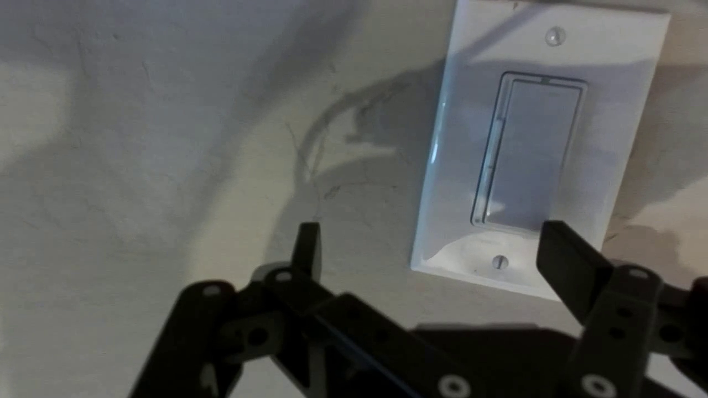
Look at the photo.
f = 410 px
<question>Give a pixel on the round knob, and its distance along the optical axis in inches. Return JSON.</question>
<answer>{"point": null, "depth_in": null}</answer>
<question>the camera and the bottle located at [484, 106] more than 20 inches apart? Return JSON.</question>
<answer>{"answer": null}</answer>
